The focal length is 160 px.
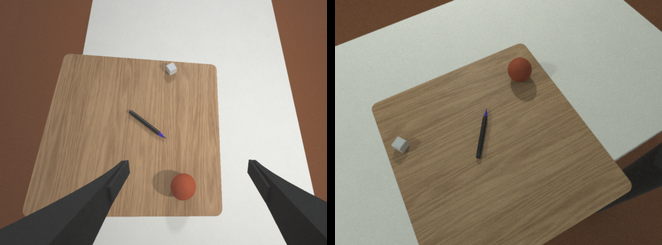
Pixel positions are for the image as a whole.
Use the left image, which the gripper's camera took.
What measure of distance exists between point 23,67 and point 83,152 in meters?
1.27

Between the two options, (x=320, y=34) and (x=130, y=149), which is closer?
(x=130, y=149)

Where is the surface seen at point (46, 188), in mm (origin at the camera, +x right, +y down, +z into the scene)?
(-256, 147, 400)

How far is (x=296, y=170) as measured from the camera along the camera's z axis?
38.1 cm

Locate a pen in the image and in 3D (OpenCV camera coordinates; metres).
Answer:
(146, 123), at (-0.041, 0.003, 0.422)

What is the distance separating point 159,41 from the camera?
1.656 ft

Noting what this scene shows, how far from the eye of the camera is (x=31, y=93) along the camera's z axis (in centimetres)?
123.7

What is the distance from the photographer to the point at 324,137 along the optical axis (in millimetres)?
1060

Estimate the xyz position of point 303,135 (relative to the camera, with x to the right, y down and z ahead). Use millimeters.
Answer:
(1033, 96, 1070)

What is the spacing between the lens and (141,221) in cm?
37.0

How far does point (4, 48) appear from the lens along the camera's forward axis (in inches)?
52.98

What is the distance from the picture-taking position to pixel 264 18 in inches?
20.58

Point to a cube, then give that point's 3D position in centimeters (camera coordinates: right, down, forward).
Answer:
(171,69), at (2.4, -14.8, 45.0)

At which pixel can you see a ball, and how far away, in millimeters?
(183,186), 333 millimeters

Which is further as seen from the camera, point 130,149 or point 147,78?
point 147,78

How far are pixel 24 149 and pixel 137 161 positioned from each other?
1.07 m

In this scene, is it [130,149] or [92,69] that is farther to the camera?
[92,69]

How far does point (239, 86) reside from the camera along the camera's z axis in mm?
454

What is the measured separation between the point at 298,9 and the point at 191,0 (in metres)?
1.62

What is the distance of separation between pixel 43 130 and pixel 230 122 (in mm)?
1197
